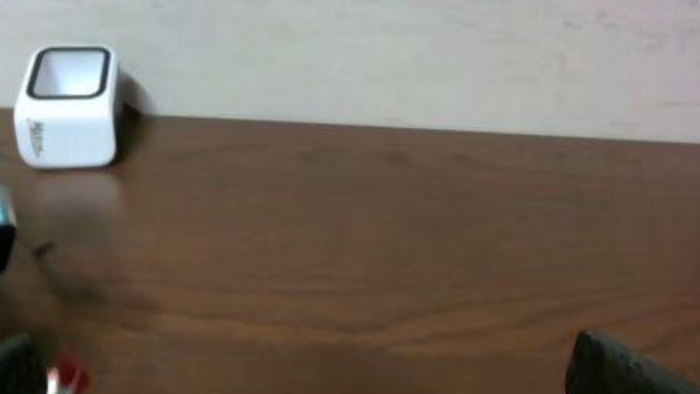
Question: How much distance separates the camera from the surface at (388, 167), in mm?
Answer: Its depth is about 539 mm.

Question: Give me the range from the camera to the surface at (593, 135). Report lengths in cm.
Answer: Roughly 65.0 cm from the viewpoint.

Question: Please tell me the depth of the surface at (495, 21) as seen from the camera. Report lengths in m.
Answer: I'd estimate 0.570 m.

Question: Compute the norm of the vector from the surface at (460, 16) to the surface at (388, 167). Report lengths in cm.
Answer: approx 18.1 cm

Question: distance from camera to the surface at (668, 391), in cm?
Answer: Somewhere near 7.5 cm.

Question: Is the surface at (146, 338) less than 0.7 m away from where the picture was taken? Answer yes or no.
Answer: Yes.

